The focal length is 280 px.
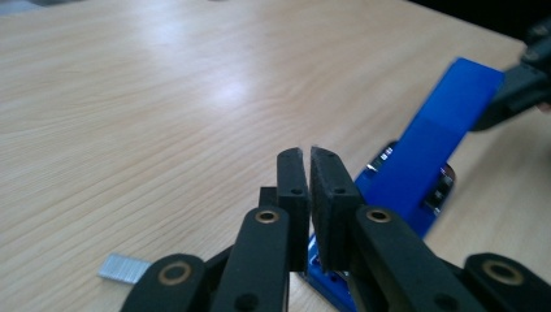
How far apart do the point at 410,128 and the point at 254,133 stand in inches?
5.22

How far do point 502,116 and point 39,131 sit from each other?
12.80 inches

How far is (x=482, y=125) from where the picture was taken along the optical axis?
6.20 inches

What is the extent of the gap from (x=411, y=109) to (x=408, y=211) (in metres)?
0.174

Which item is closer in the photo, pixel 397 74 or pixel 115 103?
pixel 115 103

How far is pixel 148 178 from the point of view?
20.2 cm

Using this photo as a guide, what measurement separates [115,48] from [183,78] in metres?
0.105

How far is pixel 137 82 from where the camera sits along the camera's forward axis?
0.278 metres

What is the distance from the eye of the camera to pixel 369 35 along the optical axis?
37.6 centimetres

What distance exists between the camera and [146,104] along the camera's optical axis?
257mm

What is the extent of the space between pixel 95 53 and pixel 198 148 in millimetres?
195

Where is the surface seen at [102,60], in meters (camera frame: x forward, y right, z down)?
(0.301, -0.187, -0.103)

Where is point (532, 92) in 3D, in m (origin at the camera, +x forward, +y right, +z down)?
(0.149, 0.136, -0.034)

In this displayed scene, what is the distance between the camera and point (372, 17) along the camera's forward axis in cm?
41.9

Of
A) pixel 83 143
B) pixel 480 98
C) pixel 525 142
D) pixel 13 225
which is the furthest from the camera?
pixel 525 142

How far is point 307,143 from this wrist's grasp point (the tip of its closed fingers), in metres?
0.123

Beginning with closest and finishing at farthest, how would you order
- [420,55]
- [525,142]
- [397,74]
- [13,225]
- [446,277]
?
[446,277] → [13,225] → [525,142] → [397,74] → [420,55]

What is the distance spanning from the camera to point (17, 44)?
0.313 meters

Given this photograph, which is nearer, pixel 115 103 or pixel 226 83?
pixel 115 103

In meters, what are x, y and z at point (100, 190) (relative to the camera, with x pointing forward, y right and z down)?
(0.193, -0.121, 0.024)

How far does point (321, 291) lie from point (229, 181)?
0.096 meters

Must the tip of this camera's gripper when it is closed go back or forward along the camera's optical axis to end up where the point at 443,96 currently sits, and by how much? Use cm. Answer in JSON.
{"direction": "forward", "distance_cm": 2.2}

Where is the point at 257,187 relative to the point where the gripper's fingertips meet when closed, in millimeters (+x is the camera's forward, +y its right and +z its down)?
(89, -22, 15)

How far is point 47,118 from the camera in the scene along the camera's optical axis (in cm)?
23.7

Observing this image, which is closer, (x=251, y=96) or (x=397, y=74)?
(x=251, y=96)

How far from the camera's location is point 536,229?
0.191 m

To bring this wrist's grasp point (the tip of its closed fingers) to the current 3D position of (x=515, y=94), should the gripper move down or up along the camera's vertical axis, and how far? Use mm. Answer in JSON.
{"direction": "up", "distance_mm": 40}
